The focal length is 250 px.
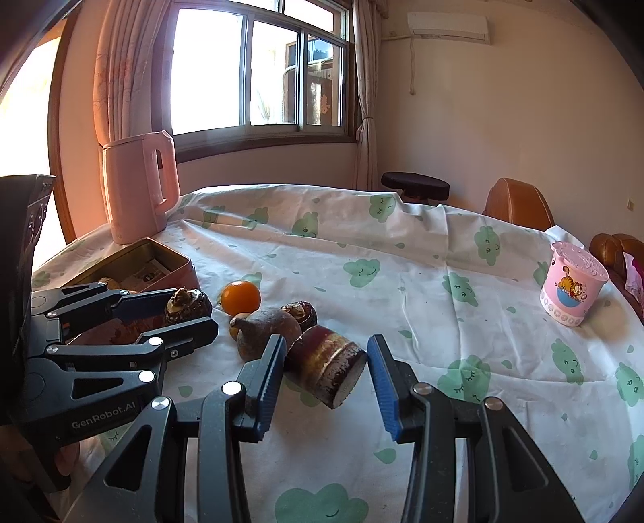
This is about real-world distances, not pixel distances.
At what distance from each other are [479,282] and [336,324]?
20.5cm

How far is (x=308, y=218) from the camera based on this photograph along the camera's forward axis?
0.386 meters

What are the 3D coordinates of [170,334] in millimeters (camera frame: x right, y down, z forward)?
(-85, 32, 114)

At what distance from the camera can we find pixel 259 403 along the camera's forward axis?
7.1cm

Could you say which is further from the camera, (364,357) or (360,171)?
(360,171)

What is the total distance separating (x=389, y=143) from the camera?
2.154m

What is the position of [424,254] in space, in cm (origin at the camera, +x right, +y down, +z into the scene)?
(14.0, -3.2, 32.8)

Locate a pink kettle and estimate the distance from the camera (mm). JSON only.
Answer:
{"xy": [139, 187], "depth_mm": 353}

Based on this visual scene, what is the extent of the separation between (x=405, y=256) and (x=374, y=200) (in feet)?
0.360

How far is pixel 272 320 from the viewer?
0.533 ft

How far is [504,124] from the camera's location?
141.1 centimetres

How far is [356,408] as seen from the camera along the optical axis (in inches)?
5.94

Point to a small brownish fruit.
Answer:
(238, 322)

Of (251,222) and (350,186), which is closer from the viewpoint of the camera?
(251,222)

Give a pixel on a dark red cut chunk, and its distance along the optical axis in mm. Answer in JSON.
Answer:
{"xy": [326, 364], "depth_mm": 101}

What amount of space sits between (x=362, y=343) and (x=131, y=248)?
1.067ft

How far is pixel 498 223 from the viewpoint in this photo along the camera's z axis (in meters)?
0.320

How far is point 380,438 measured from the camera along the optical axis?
0.131m

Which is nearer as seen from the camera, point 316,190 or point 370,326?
point 370,326

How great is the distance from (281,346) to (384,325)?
0.436 feet
